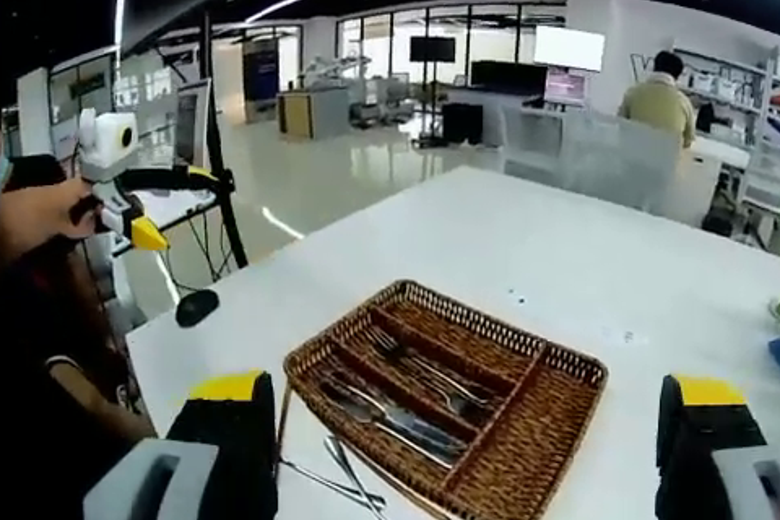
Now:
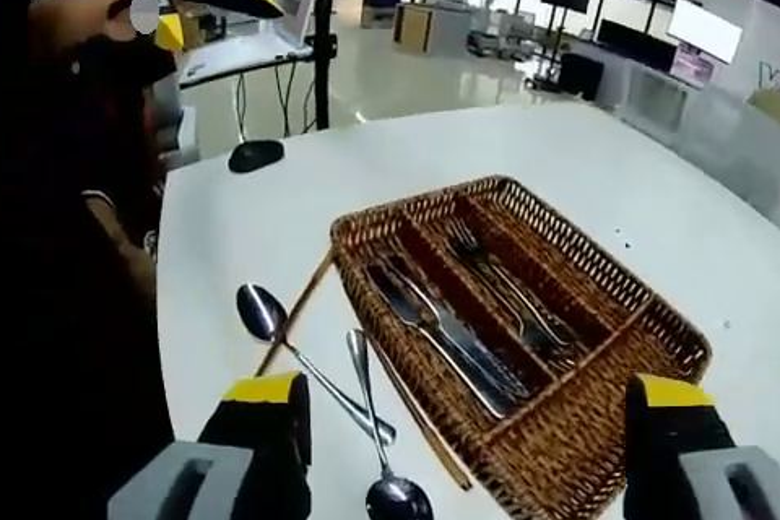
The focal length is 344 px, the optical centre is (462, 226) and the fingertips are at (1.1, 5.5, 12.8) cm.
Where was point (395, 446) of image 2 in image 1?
[387, 509]
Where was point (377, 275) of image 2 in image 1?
[329, 390]
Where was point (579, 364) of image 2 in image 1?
[495, 415]
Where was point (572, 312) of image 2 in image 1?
[483, 377]
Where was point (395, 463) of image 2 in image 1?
out of view
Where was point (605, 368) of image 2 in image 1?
[522, 409]
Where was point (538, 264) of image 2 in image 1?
[445, 348]
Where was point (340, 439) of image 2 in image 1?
[348, 515]
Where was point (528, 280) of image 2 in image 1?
[444, 361]
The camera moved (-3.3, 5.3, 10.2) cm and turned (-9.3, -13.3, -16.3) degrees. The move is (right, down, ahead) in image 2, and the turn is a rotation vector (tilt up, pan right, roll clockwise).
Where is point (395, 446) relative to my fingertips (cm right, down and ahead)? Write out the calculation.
Match in image 1: (387, 509)
Lens distortion: too large to triangulate
Depth ≈ 22.3 cm
Right of the camera ≈ -5.2 cm
Down from the camera ≈ 17.0 cm
Offset = (right, down, depth) − fingertips = (-5.2, 17.0, 22.3) − (1.1, 5.5, 12.8) = (-6.3, 11.5, 9.5) cm
Between the fingers? no
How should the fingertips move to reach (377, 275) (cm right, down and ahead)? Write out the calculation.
Match in image 1: (329, 390)
Lens distortion: too large to triangulate
Depth ≈ 35.4 cm
Right of the camera ≈ -9.0 cm
Down from the camera ≈ 5.2 cm
Offset = (right, down, depth) − fingertips = (-9.0, 5.2, 35.4) − (1.1, 5.5, 12.8) = (-10.1, -0.3, 22.6) cm
Between the fingers? no
